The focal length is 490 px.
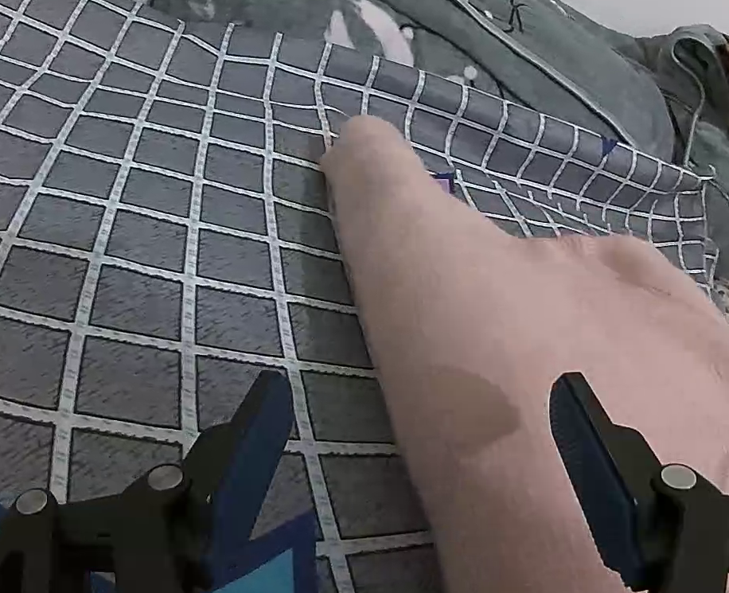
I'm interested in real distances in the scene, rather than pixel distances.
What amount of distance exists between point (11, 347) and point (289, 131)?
0.784 ft

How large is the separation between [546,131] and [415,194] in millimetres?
263

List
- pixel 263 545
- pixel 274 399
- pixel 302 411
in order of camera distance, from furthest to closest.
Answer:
pixel 302 411, pixel 263 545, pixel 274 399

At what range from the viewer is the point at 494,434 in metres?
0.151

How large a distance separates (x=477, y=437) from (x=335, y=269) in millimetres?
130

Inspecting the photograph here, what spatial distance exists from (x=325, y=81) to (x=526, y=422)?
1.073ft

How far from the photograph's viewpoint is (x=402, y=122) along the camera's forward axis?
0.404m

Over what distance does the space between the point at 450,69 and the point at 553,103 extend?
0.391ft

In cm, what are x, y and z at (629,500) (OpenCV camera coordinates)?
(4.4, 3.6, 7.0)

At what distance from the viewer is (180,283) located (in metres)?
0.201

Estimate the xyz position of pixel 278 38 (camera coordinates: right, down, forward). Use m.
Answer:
(-0.075, -0.207, 0.356)

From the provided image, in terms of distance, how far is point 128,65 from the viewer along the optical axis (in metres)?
0.294

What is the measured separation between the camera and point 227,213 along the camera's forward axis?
24.8cm

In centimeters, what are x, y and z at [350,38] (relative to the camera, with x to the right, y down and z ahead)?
(-1.7, -22.0, 37.9)

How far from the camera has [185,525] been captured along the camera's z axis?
73 mm

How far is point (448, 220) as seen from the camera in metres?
0.223

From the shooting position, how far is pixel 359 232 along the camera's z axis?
0.786 ft

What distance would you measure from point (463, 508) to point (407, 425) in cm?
4.1

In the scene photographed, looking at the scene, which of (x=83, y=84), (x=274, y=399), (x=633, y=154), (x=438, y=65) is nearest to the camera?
(x=274, y=399)

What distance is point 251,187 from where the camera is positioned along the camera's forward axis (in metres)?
0.272

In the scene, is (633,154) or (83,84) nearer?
(83,84)

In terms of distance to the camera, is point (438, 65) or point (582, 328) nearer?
point (582, 328)

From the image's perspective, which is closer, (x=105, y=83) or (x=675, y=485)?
(x=675, y=485)
